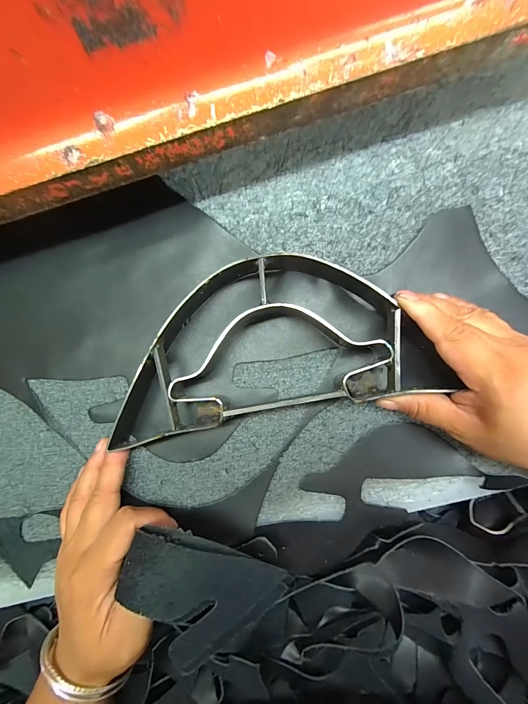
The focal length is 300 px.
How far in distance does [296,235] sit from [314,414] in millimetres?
151

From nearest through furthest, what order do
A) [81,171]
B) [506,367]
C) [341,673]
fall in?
[506,367]
[81,171]
[341,673]

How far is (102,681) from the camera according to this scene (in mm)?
177

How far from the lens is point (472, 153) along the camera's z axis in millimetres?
257

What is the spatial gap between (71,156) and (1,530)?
0.964 ft

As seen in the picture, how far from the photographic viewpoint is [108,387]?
251 millimetres

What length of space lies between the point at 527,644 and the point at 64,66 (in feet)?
1.506

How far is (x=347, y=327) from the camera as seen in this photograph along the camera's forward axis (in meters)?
0.245

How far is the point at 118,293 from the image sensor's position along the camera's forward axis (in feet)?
0.864

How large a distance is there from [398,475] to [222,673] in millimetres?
220

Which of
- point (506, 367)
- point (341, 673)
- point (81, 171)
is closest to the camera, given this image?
point (506, 367)

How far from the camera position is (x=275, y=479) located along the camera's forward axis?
0.238 m

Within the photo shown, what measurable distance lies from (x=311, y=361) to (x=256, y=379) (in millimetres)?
48

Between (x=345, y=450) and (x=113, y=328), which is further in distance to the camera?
(x=113, y=328)

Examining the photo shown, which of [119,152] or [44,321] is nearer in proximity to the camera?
[119,152]

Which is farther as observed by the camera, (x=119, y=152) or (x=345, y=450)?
(x=345, y=450)

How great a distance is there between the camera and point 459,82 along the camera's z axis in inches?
10.43

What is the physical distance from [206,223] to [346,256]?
11.8cm

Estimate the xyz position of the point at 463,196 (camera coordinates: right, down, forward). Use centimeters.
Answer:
(16.2, -12.4, 25.4)

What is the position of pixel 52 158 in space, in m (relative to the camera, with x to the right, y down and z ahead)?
(-0.134, -0.120, 0.197)

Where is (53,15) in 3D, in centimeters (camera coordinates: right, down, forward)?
(-9.5, -15.0, 14.5)

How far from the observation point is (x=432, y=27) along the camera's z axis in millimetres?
193

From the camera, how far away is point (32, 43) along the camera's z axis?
0.503 feet
